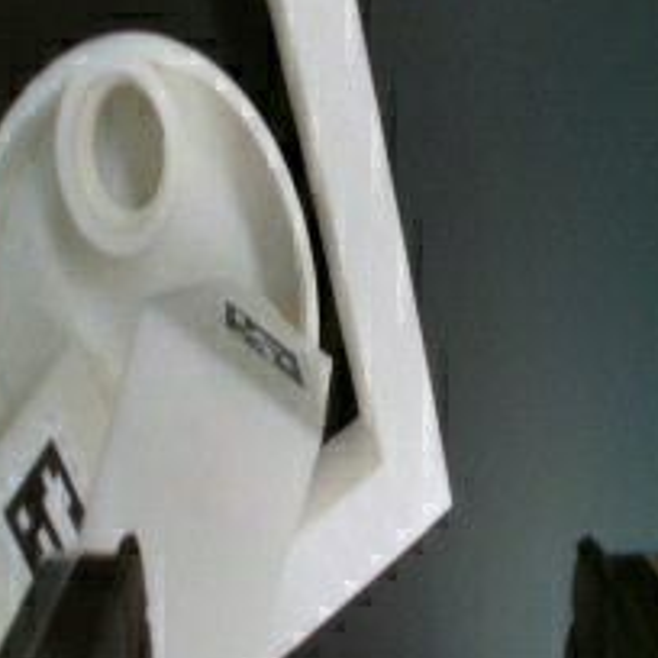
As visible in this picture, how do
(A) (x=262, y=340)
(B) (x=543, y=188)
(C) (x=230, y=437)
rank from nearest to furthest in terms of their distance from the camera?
(C) (x=230, y=437), (A) (x=262, y=340), (B) (x=543, y=188)

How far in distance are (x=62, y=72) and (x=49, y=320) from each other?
4.8cm

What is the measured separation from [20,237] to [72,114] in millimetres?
32

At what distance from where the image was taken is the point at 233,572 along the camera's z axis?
9.7 cm

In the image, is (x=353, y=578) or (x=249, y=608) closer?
(x=249, y=608)

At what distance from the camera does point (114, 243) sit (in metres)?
0.157

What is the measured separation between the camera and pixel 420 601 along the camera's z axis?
0.702 ft

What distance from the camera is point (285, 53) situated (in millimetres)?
155

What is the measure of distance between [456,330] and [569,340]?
0.052 m

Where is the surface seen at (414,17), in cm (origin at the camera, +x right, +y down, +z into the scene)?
(3.1, -6.4, 18.6)

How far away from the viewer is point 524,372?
213mm

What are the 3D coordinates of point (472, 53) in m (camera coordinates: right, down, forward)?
(0.054, -0.059, 0.192)

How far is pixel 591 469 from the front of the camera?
226 millimetres

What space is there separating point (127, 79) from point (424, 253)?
0.110 metres

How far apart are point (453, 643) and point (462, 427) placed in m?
0.054

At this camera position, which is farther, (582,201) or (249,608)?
(582,201)

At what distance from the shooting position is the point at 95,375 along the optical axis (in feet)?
0.513

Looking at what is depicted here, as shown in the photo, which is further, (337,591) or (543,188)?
(543,188)

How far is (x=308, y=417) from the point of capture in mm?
101

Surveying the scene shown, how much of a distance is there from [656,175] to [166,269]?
0.656 feet

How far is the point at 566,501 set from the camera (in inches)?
8.85

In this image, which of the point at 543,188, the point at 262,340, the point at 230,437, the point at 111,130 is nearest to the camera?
the point at 230,437

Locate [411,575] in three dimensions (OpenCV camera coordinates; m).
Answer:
(0.034, 0.057, 0.212)
